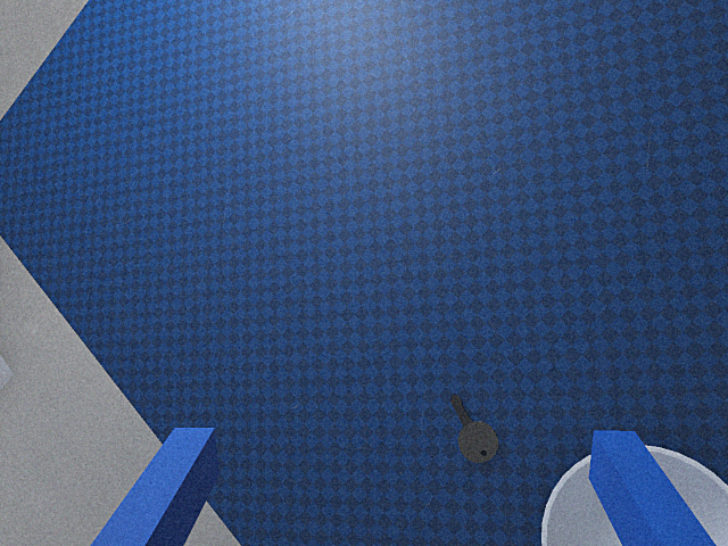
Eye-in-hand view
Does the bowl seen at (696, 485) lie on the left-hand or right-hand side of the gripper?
Right.
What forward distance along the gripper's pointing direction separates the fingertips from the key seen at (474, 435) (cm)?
About 22.0 cm.
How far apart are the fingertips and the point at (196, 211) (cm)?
About 39.3 cm.
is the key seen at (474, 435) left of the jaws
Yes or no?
No.
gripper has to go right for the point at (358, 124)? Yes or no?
No.
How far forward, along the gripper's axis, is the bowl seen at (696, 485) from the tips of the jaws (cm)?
About 16.8 cm.
